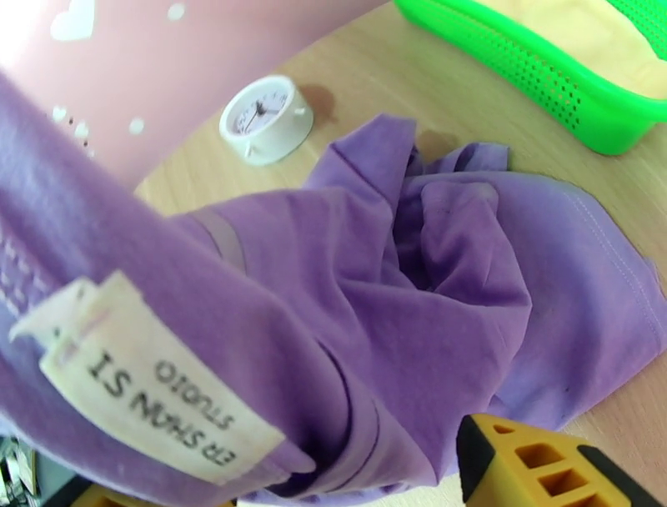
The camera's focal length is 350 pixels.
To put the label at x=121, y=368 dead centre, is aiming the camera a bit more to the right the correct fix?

no

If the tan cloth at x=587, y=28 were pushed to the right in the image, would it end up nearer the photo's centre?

no

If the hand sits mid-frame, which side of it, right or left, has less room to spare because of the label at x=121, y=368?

left

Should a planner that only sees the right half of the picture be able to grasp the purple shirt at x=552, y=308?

yes

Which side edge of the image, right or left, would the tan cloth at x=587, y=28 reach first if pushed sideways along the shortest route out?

right

